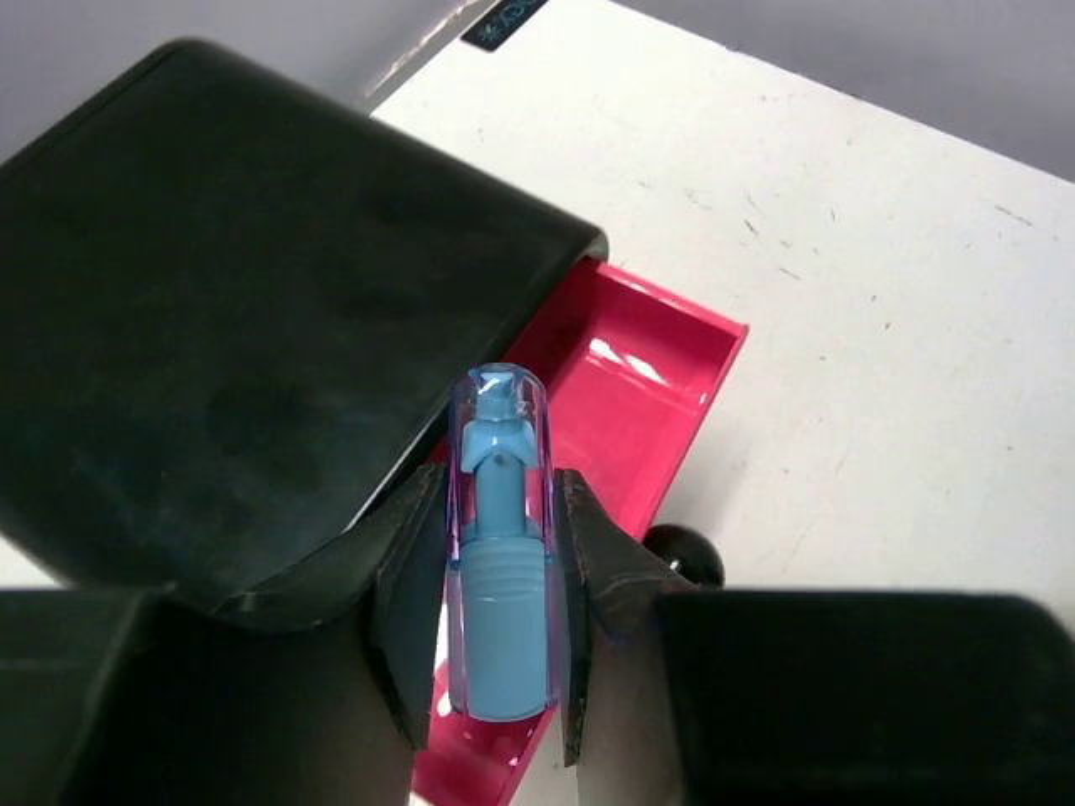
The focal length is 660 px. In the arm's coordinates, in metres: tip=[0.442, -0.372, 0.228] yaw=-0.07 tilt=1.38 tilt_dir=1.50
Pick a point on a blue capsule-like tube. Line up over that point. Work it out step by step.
Blue capsule-like tube: pixel (501, 588)
Spot straight below the gripper: (501, 483)
Offset right in the picture ≈ 0.001 m
Offset up in the picture ≈ -0.025 m
Picture right, in the arm's axes = (cos(yaw), sin(yaw)) = (cos(-0.07), sin(-0.07)) = (0.998, -0.070)
Picture up, in the arm's axes = (-sin(yaw), cos(yaw)) = (0.070, 0.998)
Move = offset right * picture right + offset up * picture up = 0.001 * (0.998, -0.070) + (-0.025) * (0.070, 0.998) = (-0.001, -0.025) m
Target = tip + move = (0.442, -0.372) + (-0.001, -0.025) = (0.441, -0.397) m
Length of the move = sqrt((-0.001)^2 + (-0.025)^2) = 0.025 m
Lined up already (within 0.02 m)? 0.025 >= 0.02, so no
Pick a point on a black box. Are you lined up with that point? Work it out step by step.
Black box: pixel (220, 321)
Spot straight below the gripper: (501, 483)
Offset right in the picture ≈ -0.089 m
Offset up in the picture ≈ 0.064 m
Picture right, in the arm's axes = (cos(yaw), sin(yaw)) = (cos(-0.07), sin(-0.07)) = (0.998, -0.070)
Picture up, in the arm's axes = (-sin(yaw), cos(yaw)) = (0.070, 0.998)
Move = offset right * picture right + offset up * picture up = -0.089 * (0.998, -0.070) + 0.064 * (0.070, 0.998) = (-0.084, 0.070) m
Target = tip + move = (0.442, -0.372) + (-0.084, 0.070) = (0.358, -0.302) m
Length of the move = sqrt((-0.084)^2 + 0.070^2) = 0.109 m
Lined up (within 0.02 m)? 0.109 >= 0.02, so no
